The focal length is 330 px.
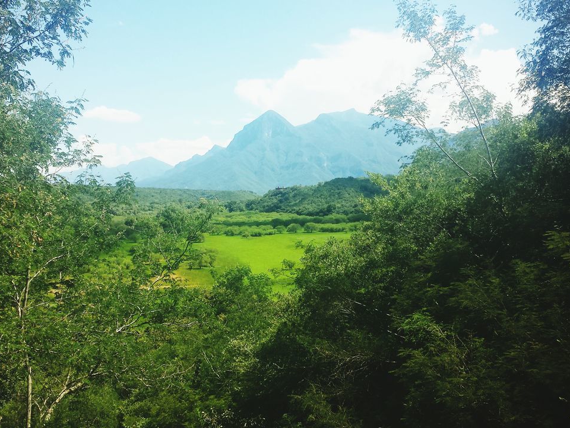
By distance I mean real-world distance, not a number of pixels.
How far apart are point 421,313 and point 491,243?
4955mm

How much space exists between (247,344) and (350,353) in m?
8.62

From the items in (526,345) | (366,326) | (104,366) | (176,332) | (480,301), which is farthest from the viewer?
(176,332)

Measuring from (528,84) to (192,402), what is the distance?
20.7 m

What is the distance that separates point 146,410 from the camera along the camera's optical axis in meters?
15.9

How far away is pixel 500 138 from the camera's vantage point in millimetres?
15327

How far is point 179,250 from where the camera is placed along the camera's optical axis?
15.2 meters

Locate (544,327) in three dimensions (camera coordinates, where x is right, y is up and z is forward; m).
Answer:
(6.60, -2.87, 8.41)

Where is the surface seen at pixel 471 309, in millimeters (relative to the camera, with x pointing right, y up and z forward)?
(5900, -3010, 10467)

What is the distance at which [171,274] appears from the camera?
1524cm

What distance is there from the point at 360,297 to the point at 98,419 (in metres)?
13.1

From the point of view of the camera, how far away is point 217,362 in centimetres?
1998

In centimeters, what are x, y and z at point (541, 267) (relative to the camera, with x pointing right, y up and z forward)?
(738, -155, 951)

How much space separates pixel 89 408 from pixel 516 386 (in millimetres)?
16323

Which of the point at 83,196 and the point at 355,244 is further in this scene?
the point at 355,244

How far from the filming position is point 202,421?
15152mm

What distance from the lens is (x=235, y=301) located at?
2866 centimetres

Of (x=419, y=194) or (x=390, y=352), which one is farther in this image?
(x=419, y=194)

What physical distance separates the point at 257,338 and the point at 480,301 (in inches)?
627

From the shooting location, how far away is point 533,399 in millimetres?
7457

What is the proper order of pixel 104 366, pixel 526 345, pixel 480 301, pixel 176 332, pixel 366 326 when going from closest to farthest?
1. pixel 526 345
2. pixel 480 301
3. pixel 104 366
4. pixel 366 326
5. pixel 176 332

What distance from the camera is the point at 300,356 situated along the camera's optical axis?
16.5 metres
